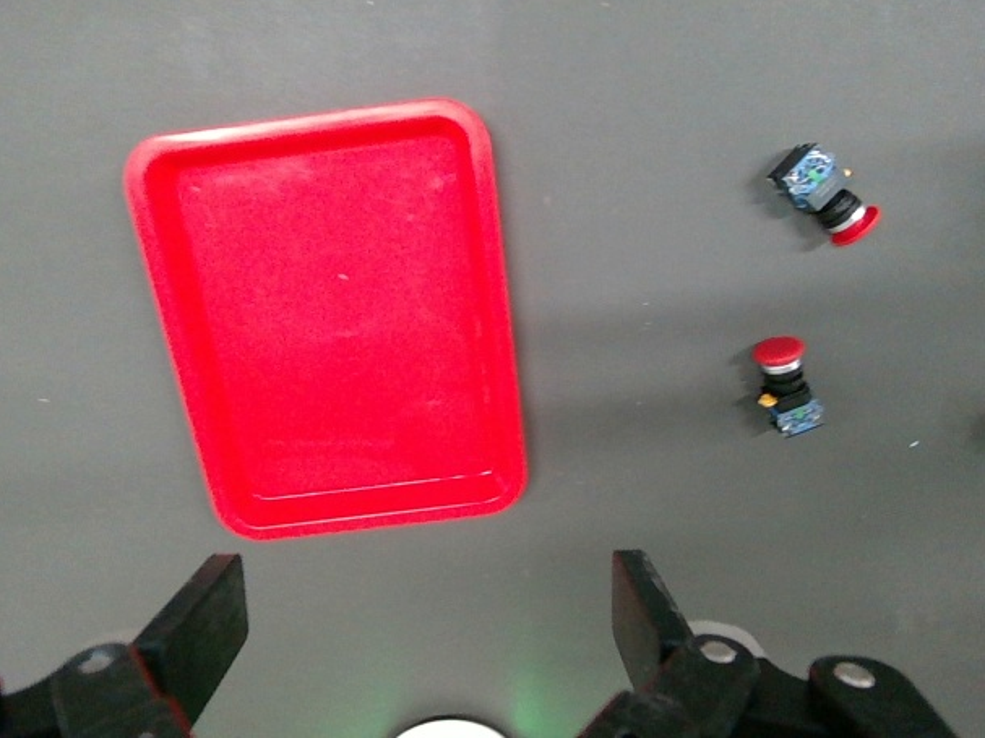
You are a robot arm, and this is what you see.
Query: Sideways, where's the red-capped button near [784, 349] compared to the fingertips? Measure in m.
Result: Approximately 0.261 m to the right.
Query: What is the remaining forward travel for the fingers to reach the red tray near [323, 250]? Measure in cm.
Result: Approximately 33.9 cm.
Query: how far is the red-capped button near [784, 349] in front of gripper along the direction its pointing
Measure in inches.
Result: 13.5 in forward.
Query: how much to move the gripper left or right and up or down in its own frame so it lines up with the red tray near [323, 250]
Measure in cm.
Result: Shift 10.5 cm to the left and 11.5 cm up.
